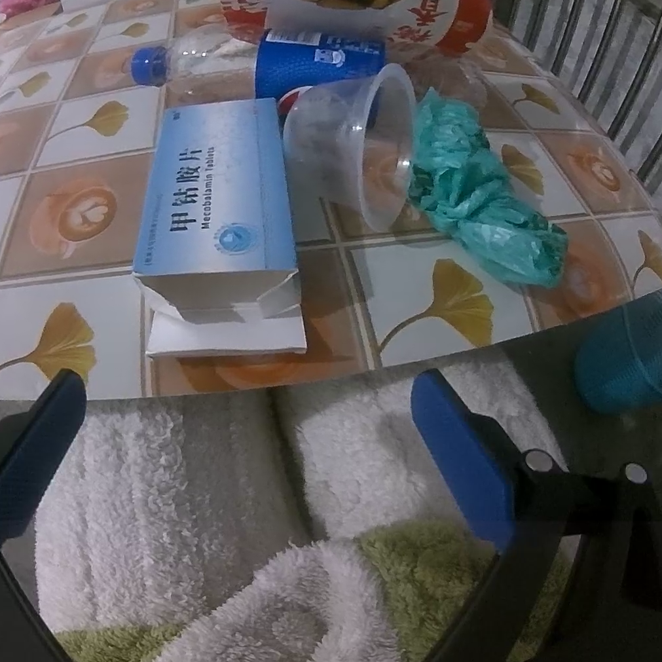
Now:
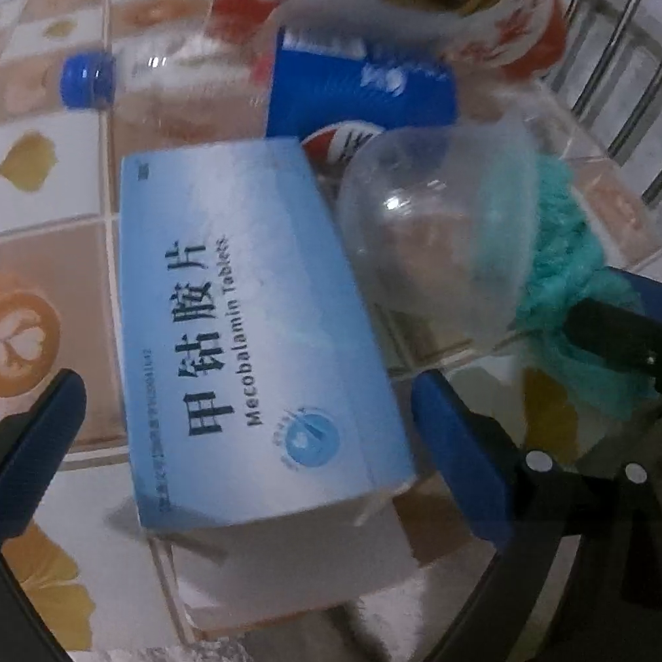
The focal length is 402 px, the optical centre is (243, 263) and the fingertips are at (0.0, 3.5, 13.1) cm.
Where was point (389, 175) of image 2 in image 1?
[309, 111]
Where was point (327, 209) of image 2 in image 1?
[279, 134]
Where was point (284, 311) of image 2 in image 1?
[237, 180]
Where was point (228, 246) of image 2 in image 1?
[214, 150]
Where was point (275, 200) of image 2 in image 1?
[249, 129]
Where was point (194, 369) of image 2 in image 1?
[181, 203]
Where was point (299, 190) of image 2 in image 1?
[266, 124]
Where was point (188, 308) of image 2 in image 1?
[185, 177]
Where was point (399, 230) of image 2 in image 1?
[316, 143]
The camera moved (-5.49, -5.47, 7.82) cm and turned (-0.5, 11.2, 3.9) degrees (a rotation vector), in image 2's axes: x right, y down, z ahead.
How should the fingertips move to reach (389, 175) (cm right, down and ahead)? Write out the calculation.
Same point in image 1: (309, 111)
Lens distortion: small
With the camera's turn undone = (309, 111) rotated by (0.5, -11.2, -3.9) degrees = (219, 107)
Disparity in x = 219 - 389 = -170 px
Pixels from centre = 219 - 243 = -24 px
Depth = (focal length × move right - pixels from centre × move ahead) / disparity = (402 × (-5.49) - (-24) × 7.82) / (-170) = (-2206.98 - (-187.68)) / (-170) = -2019.3 / (-170) = 11.9 cm
Right of the camera ≈ 4.6 cm
Down from the camera ≈ -2.8 cm
Offset = (right, down, depth) - fingertips = (4.6, -2.8, 11.9) - (0.0, 3.5, 13.1) = (4.6, -6.3, -1.2) cm
Between the fingers? no
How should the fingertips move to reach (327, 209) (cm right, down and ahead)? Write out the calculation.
Same point in image 1: (279, 134)
Lens distortion: small
With the camera's turn undone = (279, 134) rotated by (0.5, -11.2, -3.9) degrees = (191, 130)
Disparity in x = 191 - 327 = -136 px
Pixels from centre = 191 - 243 = -52 px
Depth = (focal length × move right - pixels from centre × move ahead) / disparity = (402 × (-5.49) - (-52) × 7.82) / (-136) = (-2206.98 - (-406.64)) / (-136) = -1800.34 / (-136) = 13.2 cm
Right of the camera = (x - centre x) × depth / focal length = (327 - 243) × 13.2 / 402 = 2.8 cm
Down from the camera = (y - centre y) × depth / focal length = (209 - 263) × 13.2 / 402 = -1.8 cm
Offset = (right, down, depth) - fingertips = (2.8, -1.8, 13.2) - (0.0, 3.5, 13.1) = (2.8, -5.3, 0.1) cm
Between the fingers? no
